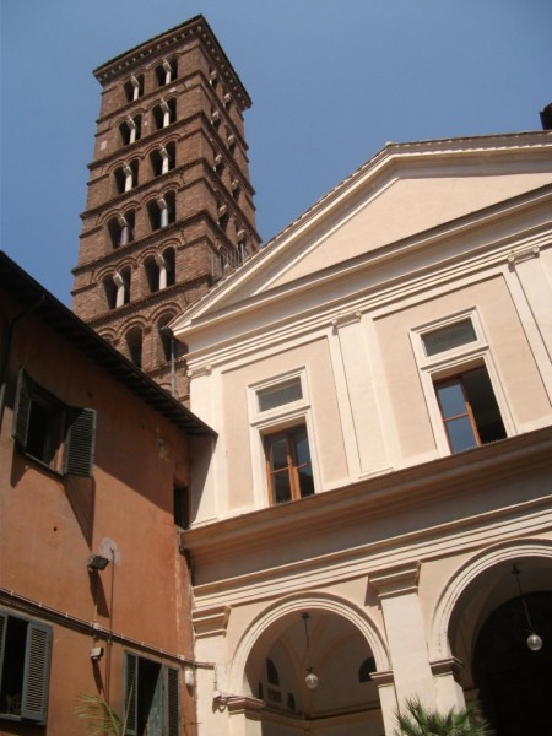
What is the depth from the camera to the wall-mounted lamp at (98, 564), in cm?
1185.2
